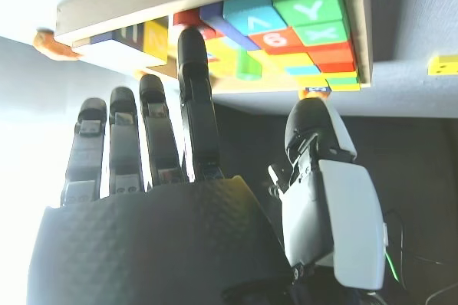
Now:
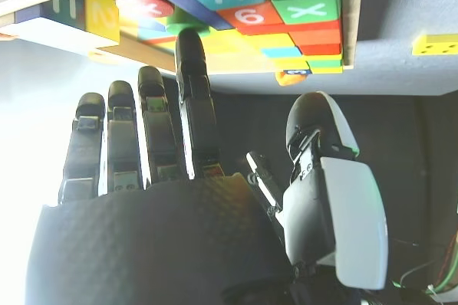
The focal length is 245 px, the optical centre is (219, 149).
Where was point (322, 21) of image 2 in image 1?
[335, 42]
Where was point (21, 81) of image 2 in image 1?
[73, 96]
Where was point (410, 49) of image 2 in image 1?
[426, 69]
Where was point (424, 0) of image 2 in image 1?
[430, 25]
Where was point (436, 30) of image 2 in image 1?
[448, 51]
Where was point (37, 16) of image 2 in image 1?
[109, 38]
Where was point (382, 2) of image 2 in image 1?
[392, 27]
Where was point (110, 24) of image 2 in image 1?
[161, 47]
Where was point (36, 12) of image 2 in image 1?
[109, 36]
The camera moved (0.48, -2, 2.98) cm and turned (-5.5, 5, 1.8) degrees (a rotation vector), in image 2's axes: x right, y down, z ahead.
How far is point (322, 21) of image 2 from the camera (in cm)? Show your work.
Match in image 1: (335, 42)
Lens distortion: small
Corrected for the turn = (335, 42) rotated by (5.5, -5, -1.8) degrees = (311, 14)
Shift in x = 311 - 322 = -11 px
Pixels from centre = 311 - 219 = 92 px
Depth = (focal length × move right - pixels from centre × move ahead) / shift = (245 × 0.48 - 92 × 2.98) / (-11) = (117.6 - 274.16) / (-11) = -156.56 / (-11) = 14.2 cm
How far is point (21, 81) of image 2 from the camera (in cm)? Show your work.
Match in image 1: (73, 96)
Lens distortion: too large to triangulate
Depth by eye ≈ 35.9 cm
